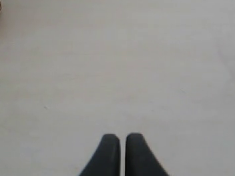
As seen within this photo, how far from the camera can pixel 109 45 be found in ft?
1.642

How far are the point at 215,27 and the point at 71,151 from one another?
327mm

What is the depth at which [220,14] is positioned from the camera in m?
0.571

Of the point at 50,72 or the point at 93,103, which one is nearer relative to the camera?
the point at 93,103

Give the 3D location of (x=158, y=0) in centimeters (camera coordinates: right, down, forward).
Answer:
(7.9, -16.7, 62.0)

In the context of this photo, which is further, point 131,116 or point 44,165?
point 131,116

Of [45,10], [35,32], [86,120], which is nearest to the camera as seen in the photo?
[86,120]

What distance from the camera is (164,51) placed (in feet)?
1.587

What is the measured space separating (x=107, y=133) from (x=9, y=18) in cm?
32.7

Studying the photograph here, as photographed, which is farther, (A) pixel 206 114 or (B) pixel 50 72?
(B) pixel 50 72

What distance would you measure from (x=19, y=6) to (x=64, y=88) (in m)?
0.265

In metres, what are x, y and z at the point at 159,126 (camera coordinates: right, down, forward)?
(0.047, 0.043, 0.367)

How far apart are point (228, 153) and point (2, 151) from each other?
231 mm

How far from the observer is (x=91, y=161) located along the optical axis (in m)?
0.095

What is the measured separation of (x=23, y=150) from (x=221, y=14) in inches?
15.98

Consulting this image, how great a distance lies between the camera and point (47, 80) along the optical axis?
437mm

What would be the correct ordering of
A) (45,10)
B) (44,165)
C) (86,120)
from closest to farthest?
(44,165)
(86,120)
(45,10)

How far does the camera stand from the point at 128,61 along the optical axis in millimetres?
466

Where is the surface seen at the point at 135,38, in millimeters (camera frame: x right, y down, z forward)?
(29, -77, 512)

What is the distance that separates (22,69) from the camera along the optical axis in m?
0.457

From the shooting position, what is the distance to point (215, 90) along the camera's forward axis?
0.412m

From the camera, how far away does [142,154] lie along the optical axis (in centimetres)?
10.0

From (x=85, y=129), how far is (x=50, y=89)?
0.278ft
